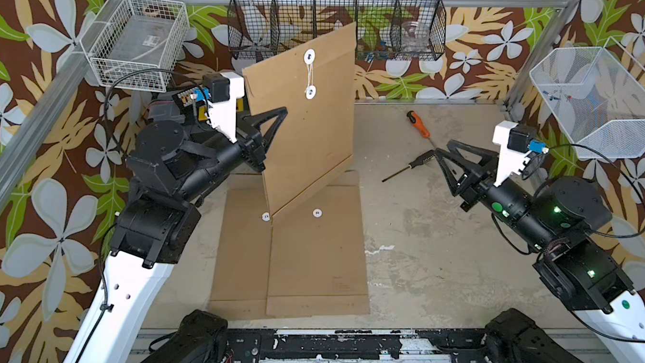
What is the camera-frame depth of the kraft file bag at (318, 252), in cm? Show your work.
Physical span ≈ 24.8 cm
Opposite edges: (269, 252), (366, 252)
Span in the image = 366 − 269 = 97 px
Focal length ≈ 350 px
Distance from the camera = focal length × physical span ÷ span in the image = 350 × 24.8 ÷ 97 = 89.5 cm
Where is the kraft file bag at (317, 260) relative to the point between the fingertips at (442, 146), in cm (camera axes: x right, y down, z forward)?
-21.7, 29.5, 29.5
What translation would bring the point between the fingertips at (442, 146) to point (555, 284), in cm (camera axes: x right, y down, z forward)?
10.4, 17.6, -13.3
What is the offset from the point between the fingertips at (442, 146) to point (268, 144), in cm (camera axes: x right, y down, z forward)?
-28.6, -0.6, -4.7
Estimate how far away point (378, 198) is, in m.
1.010
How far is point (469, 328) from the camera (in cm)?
79.7
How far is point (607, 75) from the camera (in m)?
0.831
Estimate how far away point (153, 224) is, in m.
0.424
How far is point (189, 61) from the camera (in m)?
1.128
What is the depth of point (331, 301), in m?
0.818
